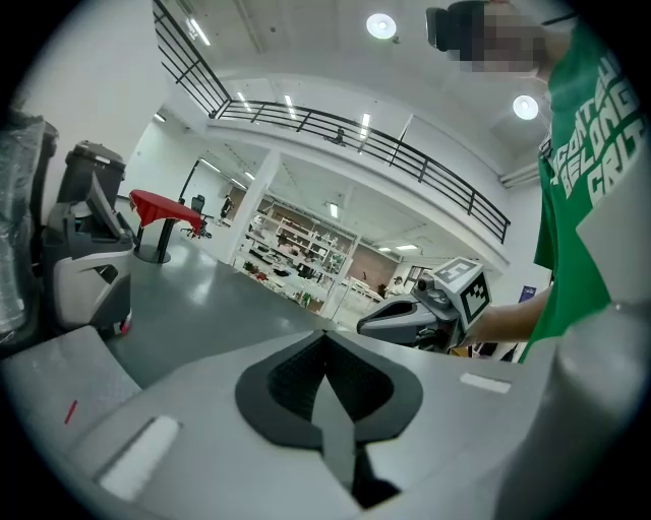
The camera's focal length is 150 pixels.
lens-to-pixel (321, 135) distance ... 2.6 meters
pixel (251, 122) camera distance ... 2.7 meters
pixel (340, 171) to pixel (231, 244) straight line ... 2.3 meters
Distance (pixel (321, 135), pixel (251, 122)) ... 1.8 meters
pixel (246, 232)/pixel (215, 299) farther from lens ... pixel (246, 232)
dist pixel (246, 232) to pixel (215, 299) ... 1.5 meters
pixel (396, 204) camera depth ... 2.5 meters
